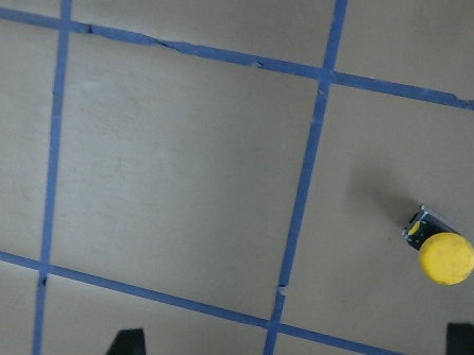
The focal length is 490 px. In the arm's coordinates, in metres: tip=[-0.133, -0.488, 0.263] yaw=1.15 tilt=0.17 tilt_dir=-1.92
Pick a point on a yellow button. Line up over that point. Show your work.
Yellow button: pixel (446, 254)
Spot straight below the gripper: (323, 185)
Offset right in the picture ≈ 0.089 m
Offset up in the picture ≈ -0.034 m
Picture right, in the arm's axes = (cos(yaw), sin(yaw)) = (cos(1.15), sin(1.15)) = (0.408, 0.913)
Picture up, in the arm's axes = (-sin(yaw), cos(yaw)) = (-0.913, 0.408)
Move = offset right × picture right + offset up × picture up = 0.089 × (0.408, 0.913) + (-0.034) × (-0.913, 0.408) = (0.067, 0.067) m
New position = tip + move = (-0.133, -0.488) + (0.067, 0.067) = (-0.066, -0.421) m
Length of the move = √(0.067² + 0.067²) = 0.095 m
Lined up before the move (within 0.02 m)? 0.095 ≥ 0.02, so no
